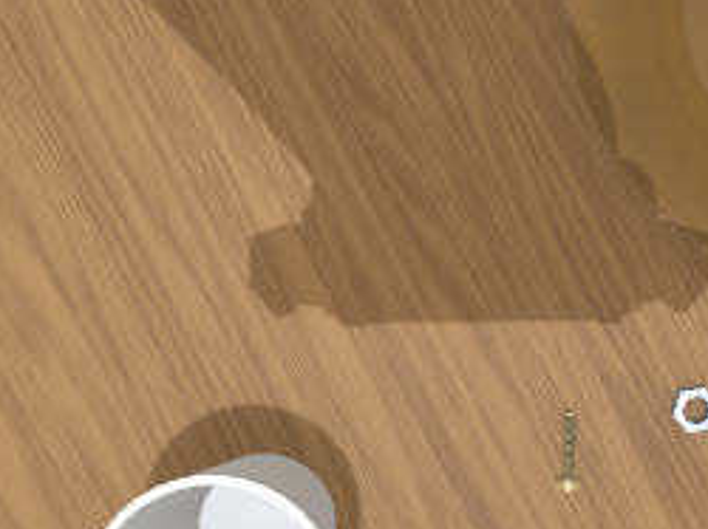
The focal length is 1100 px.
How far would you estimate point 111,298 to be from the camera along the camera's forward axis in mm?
445

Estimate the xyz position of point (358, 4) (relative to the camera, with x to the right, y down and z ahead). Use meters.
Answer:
(0.002, -0.101, 0.432)

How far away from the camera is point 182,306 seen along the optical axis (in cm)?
44.2

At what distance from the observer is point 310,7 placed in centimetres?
43.4

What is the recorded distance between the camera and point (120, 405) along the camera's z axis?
1.461 feet

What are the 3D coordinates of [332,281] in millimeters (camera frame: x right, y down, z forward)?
(-8, 7, 436)

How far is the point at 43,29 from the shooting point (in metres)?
0.444

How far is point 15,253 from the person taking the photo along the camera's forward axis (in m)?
0.448

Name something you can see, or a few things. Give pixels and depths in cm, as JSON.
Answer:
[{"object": "nut", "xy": [703, 420], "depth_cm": 41.7}, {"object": "bolt", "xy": [567, 473], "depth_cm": 42.3}]

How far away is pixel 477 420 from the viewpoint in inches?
17.01

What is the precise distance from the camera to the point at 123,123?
442mm
